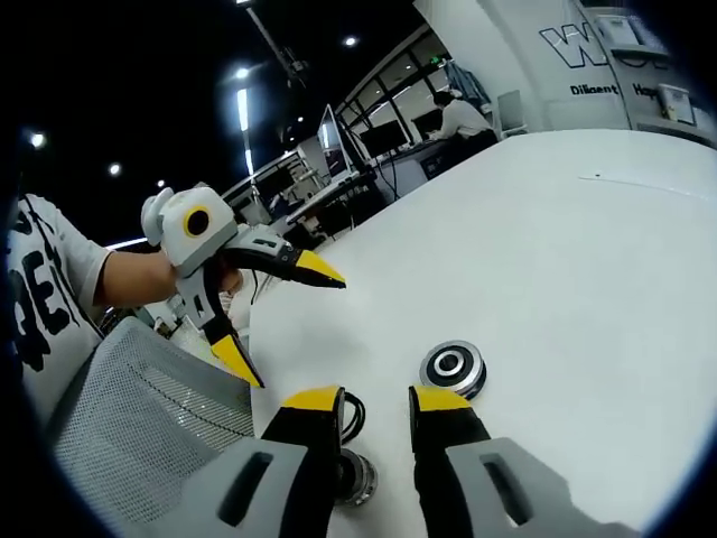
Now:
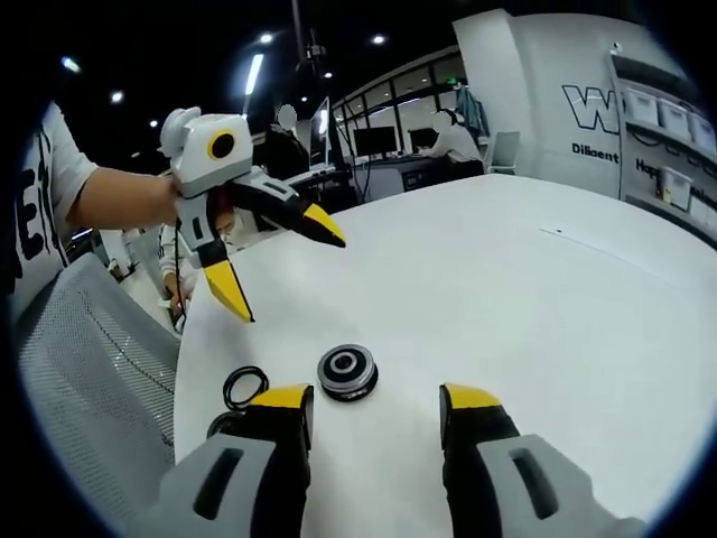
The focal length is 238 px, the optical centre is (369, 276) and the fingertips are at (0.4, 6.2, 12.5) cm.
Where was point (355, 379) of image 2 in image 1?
[464, 379]
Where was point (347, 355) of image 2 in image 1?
[452, 354]
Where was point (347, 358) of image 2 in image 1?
[453, 357]
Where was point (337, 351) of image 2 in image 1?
[437, 352]
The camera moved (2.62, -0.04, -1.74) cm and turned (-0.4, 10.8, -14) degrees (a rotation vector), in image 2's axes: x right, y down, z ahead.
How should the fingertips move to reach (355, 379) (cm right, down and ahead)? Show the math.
Match in image 1: (464, 379)
Lens distortion: too large to triangulate
Estimated depth ≈ 14.8 cm
Right of the camera ≈ -0.9 cm
Down from the camera ≈ 6.9 cm
Offset = (right, down, depth) - fingertips = (-0.9, 6.9, 14.8) - (0.4, 6.2, 12.5) = (-1.3, 0.7, 2.3) cm
If I closed now, would that point be between the fingertips? no
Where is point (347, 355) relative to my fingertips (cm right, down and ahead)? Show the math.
Match in image 1: (452, 354)
Lens distortion: too large to triangulate
Estimated depth ≈ 16.4 cm
Right of the camera ≈ -1.6 cm
Down from the camera ≈ 5.7 cm
Offset = (right, down, depth) - fingertips = (-1.6, 5.7, 16.4) - (0.4, 6.2, 12.5) = (-2.0, -0.5, 3.9) cm
If I closed now, would that point be between the fingertips? no
